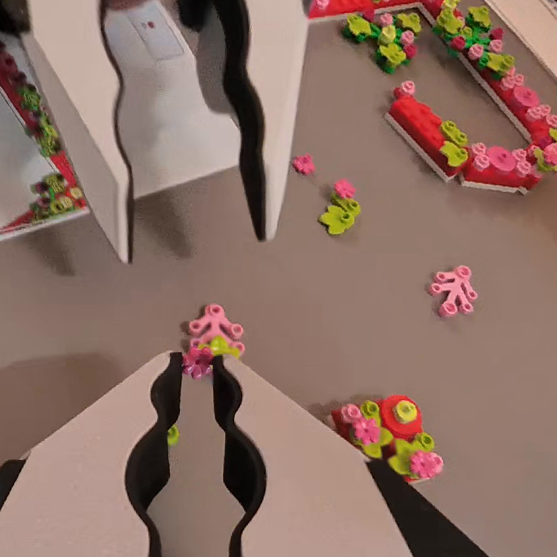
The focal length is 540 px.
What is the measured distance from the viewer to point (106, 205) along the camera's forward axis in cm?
16.8

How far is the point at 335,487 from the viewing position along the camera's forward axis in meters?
0.09

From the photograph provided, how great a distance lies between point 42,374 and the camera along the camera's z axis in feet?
0.58

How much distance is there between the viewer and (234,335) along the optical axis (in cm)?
20.9

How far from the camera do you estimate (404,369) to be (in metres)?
0.23

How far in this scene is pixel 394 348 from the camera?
0.774 ft

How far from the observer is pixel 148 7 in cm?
30.6

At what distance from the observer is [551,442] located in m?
0.24

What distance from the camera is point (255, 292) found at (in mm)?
228
